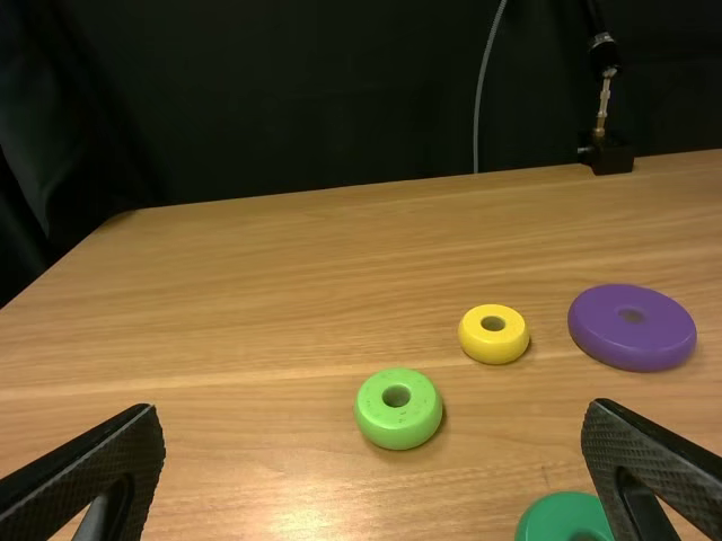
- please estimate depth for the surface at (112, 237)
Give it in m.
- About 0.562 metres from the camera.
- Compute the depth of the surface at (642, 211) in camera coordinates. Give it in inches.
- Looks like 17.9 inches.
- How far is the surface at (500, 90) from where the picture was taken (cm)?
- About 63.4 centimetres from the camera.
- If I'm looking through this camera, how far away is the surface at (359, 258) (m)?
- That's 0.444 metres.
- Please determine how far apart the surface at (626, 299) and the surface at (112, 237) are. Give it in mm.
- Approximately 571 millimetres.
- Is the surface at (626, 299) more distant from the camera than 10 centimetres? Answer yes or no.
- yes
